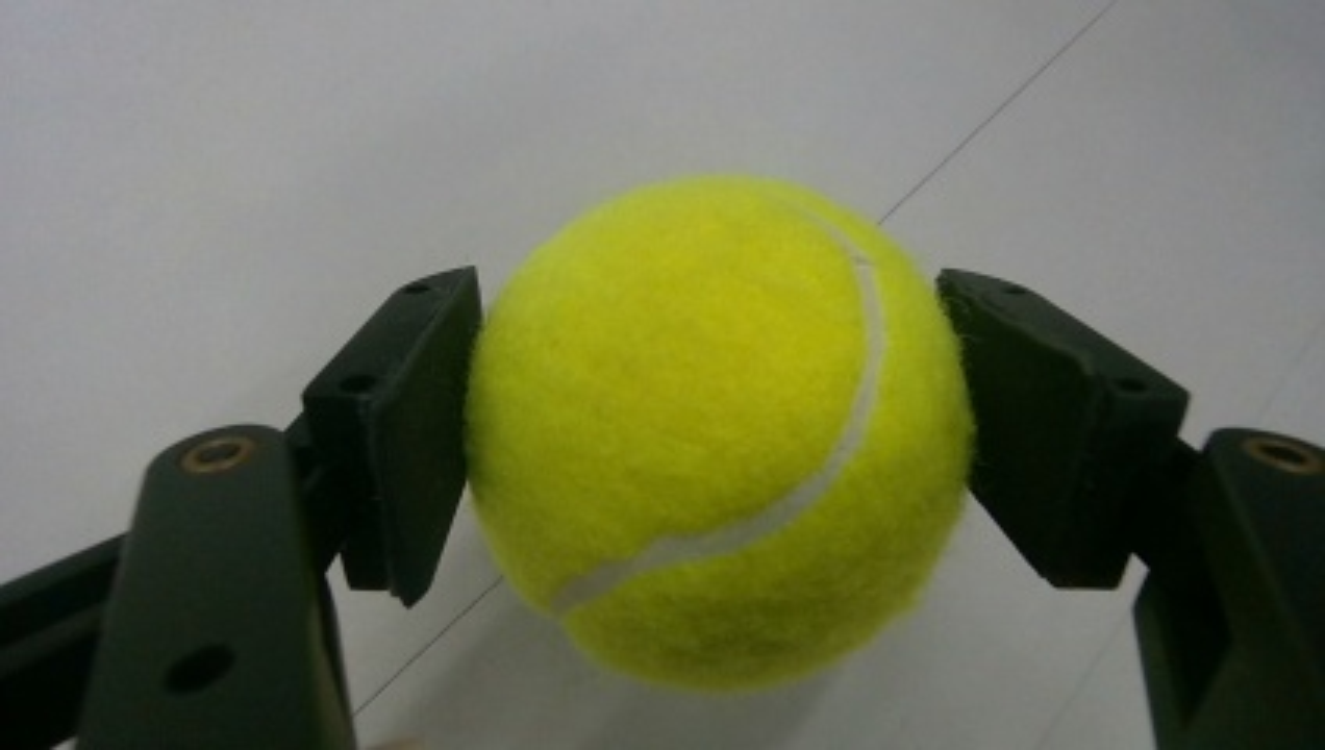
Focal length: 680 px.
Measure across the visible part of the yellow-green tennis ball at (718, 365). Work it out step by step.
True size ≈ 5.1 cm
Endpoints: (718, 179), (718, 685)
Apparent size = 685 − 179 = 506 px
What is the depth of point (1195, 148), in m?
0.181
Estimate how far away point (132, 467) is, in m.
0.124
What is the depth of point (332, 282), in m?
0.141
